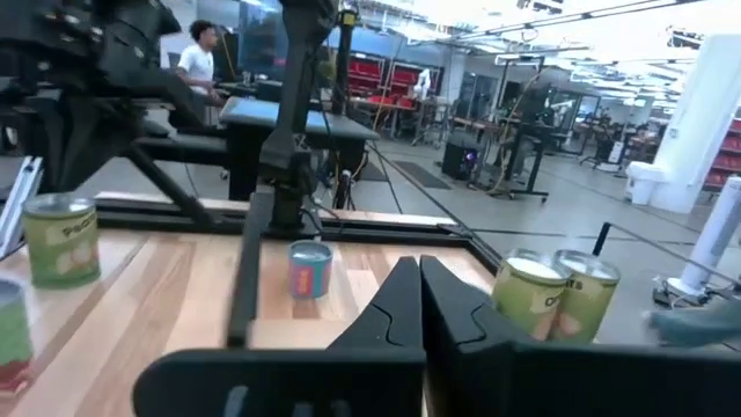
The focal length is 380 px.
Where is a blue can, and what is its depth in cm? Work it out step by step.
Position in the image: (309, 254)
Endpoints: (310, 241), (310, 298)
Size in pixels = 298 − 241 = 57 px
Physical size ≈ 8.4 cm
Distance = focal length × physical size ÷ size in pixels = 380 × 8.4 ÷ 57 = 56.0 cm
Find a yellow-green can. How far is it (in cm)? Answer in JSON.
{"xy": [530, 279], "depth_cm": 36.9}
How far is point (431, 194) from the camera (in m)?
4.36
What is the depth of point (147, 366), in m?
0.03
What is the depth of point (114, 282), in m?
0.47
